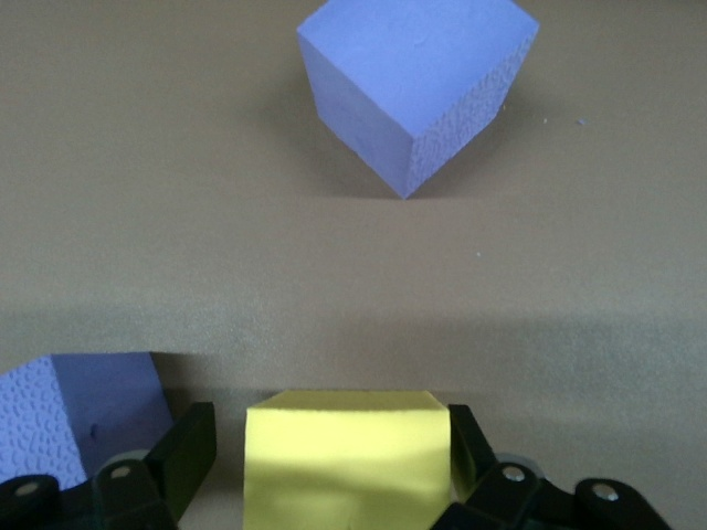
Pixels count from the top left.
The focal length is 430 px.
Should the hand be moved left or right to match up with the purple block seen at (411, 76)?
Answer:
right
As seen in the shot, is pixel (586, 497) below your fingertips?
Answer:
yes
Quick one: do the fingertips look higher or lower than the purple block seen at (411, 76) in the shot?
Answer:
lower
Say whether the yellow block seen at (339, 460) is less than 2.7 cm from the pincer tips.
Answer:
no
